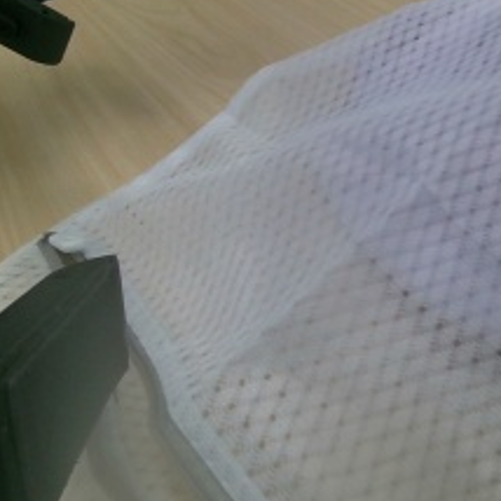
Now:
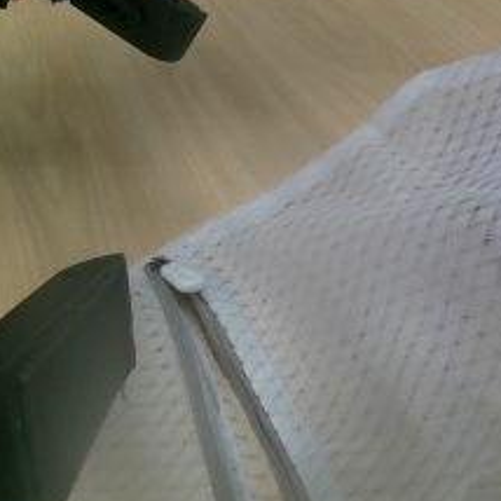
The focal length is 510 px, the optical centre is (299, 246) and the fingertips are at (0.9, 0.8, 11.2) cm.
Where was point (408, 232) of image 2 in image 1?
[254, 189]
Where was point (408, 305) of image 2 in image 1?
[256, 248]
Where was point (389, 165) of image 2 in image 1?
[239, 140]
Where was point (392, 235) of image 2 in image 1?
[240, 193]
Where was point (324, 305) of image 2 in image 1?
[189, 255]
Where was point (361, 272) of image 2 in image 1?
[216, 224]
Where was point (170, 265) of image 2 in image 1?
[57, 235]
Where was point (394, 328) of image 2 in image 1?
[245, 268]
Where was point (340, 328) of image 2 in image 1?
[202, 271]
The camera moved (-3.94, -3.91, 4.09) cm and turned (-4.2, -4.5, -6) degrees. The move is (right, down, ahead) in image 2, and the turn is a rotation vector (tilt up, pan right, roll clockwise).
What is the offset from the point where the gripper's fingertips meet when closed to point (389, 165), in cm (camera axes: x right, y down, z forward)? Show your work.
In image 1: (239, 140)
Lens distortion: small
Without the rotation = (239, 140) rotated by (4.2, 4.5, 6) degrees = (292, 97)
Disparity in x = 292 - 389 = -97 px
Pixels from centre = 292 - 299 = -7 px
Depth = (focal length * move right - pixels from centre * move ahead) / disparity = (510 * (-3.94) - (-7) * 4.09) / (-97) = (-2009.4 - (-28.63)) / (-97) = -1980.77 / (-97) = 20.4 cm
Right of the camera = (x - centre x) * depth / focal length = (389 - 299) * 20.4 / 510 = 3.6 cm
Down from the camera = (y - centre y) * depth / focal length = (165 - 246) * 20.4 / 510 = -3.2 cm
Offset = (right, down, depth) - fingertips = (3.6, -3.2, 20.4) - (0.9, 0.8, 11.2) = (2.7, -4.0, 9.2) cm
Between the fingers? no
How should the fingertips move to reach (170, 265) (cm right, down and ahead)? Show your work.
In image 1: (57, 235)
Lens distortion: small
Without the rotation = (57, 235) rotated by (4.2, 4.5, 6) degrees = (107, 176)
Disparity in y = 176 - 265 = -89 px
Pixels from centre = 176 - 246 = -70 px
Depth = (focal length * move down - pixels from centre * move ahead) / disparity = (510 * (-3.91) - (-70) * 4.09) / (-89) = (-1994.1 - (-286.3)) / (-89) = -1707.8 / (-89) = 19.2 cm
Right of the camera = (x - centre x) * depth / focal length = (170 - 299) * 19.2 / 510 = -4.9 cm
Down from the camera = (y - centre y) * depth / focal length = (265 - 246) * 19.2 / 510 = 0.7 cm
Offset = (right, down, depth) - fingertips = (-4.9, 0.7, 19.2) - (0.9, 0.8, 11.2) = (-5.8, -0.1, 8.0) cm
Between the fingers? no
